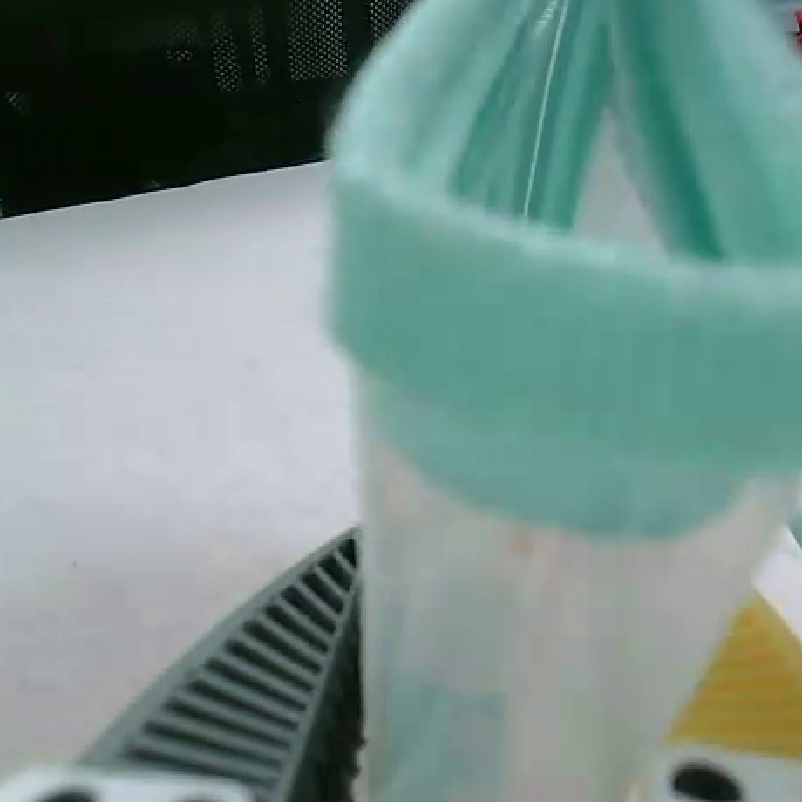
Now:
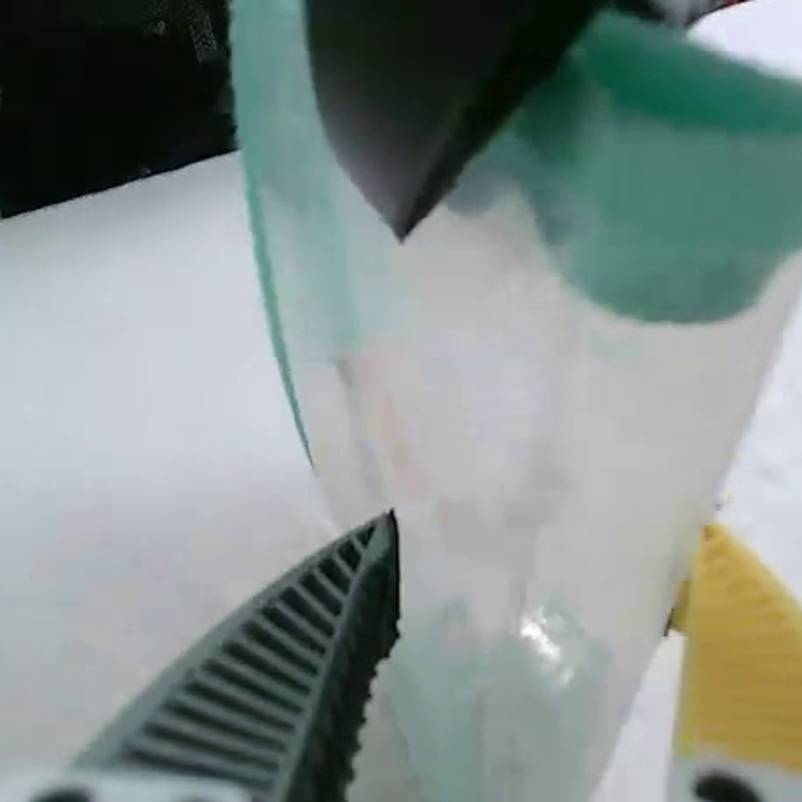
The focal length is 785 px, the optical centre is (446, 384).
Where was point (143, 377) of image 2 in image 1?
[136, 391]
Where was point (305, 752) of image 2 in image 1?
on the gripper
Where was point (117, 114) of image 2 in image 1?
[137, 126]
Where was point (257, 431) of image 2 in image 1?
[250, 457]
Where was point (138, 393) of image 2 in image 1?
[129, 407]
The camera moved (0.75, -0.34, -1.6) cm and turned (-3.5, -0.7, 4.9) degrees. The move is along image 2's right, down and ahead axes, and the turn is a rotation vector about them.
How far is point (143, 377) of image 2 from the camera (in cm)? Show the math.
In image 1: (136, 391)
Lens distortion: small
Corrected for the turn = (136, 391) rotated by (3.5, 0.7, -4.9) degrees = (147, 369)
Shift in y = 369 - 377 = -8 px, too small to triangulate
Depth ≈ 36.3 cm
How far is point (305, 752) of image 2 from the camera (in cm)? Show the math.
In image 1: it moves with the camera, so can't triangulate
Depth ≈ 8.2 cm
